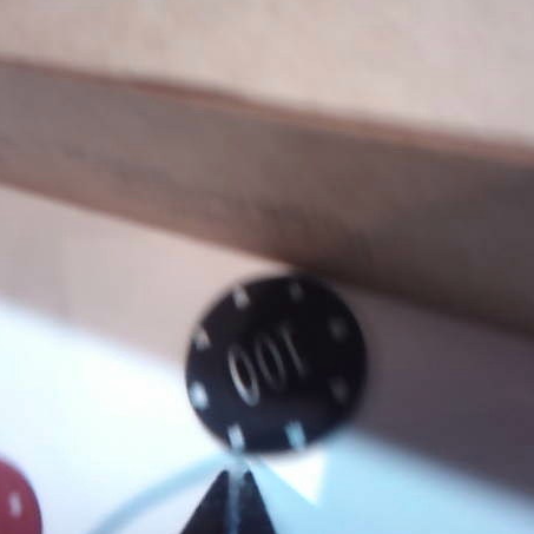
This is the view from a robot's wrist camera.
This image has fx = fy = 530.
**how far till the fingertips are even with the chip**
2.1 cm

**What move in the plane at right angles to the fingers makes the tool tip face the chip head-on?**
0.6 cm right; 0.7 cm up

